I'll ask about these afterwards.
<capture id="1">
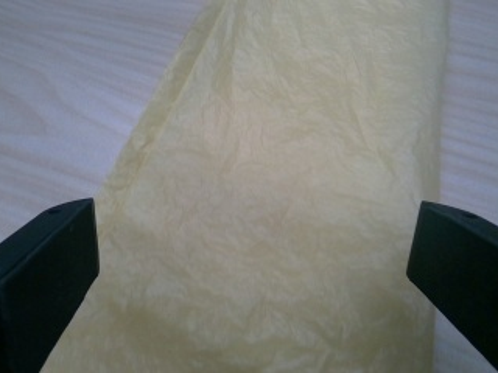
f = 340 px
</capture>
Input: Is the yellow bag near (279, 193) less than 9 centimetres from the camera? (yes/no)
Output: No.
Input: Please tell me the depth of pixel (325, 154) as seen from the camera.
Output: ~14.3 centimetres.
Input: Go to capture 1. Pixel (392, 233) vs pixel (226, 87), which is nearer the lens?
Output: Pixel (392, 233).
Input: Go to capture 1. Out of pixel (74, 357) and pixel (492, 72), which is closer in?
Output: Pixel (74, 357).
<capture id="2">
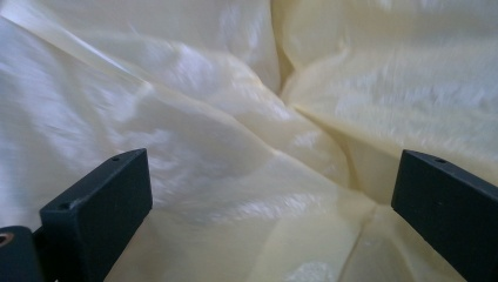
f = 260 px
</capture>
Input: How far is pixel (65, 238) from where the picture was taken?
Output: ~5.4 centimetres.
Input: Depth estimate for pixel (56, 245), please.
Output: ~5.4 centimetres.
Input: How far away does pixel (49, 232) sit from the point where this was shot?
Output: ~5.4 centimetres.
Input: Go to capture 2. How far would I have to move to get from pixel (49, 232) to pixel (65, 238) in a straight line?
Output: ~0.3 centimetres.
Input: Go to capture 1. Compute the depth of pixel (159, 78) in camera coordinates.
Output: ~15.9 centimetres.
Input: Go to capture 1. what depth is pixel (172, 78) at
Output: ~15.9 centimetres.
